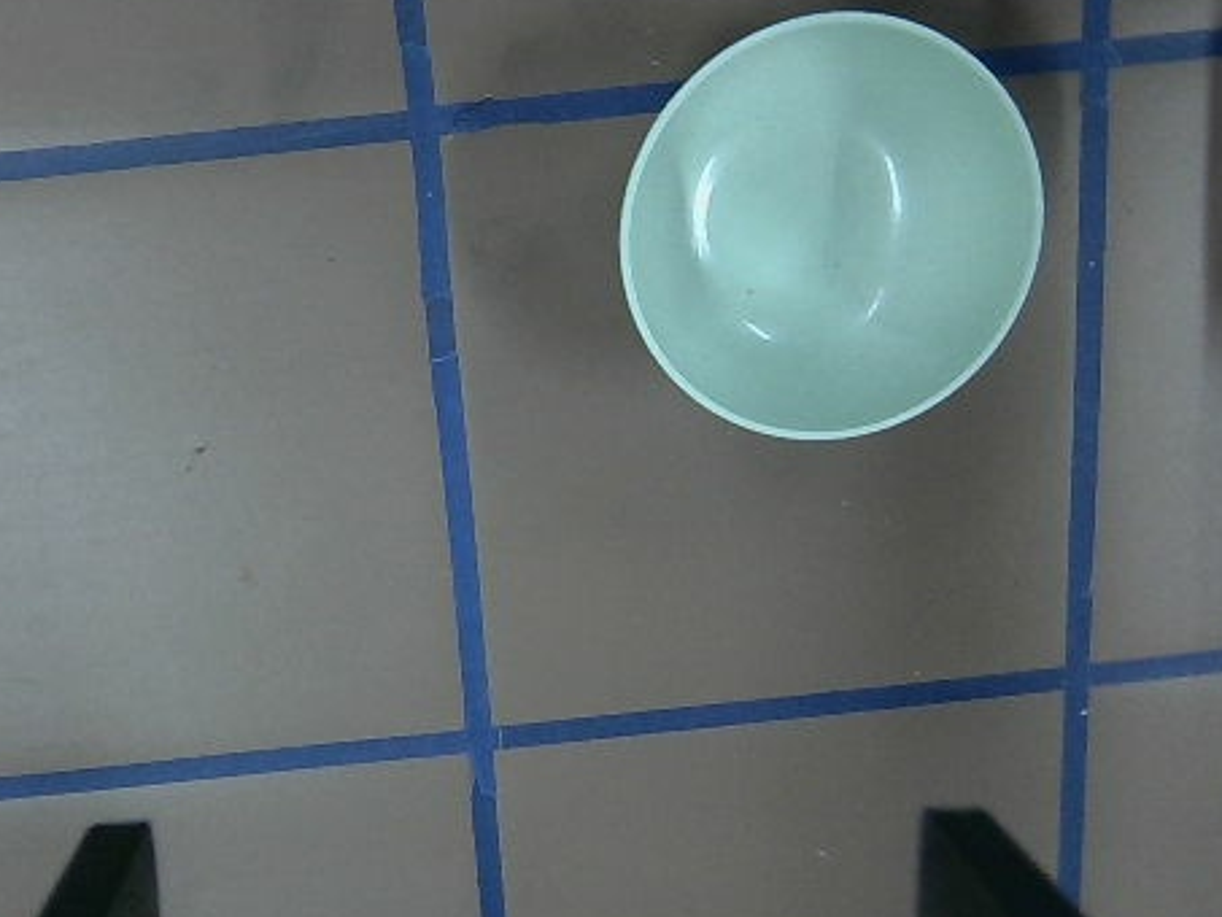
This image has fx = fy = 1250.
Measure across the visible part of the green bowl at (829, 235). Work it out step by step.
Real span ≈ 13.4 cm
Edges: (676, 382), (987, 71)
Span in the image = √((987 - 676)² + (382 - 71)²) = 440 px
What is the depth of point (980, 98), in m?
0.392
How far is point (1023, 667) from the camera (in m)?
0.492
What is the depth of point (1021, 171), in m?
0.396
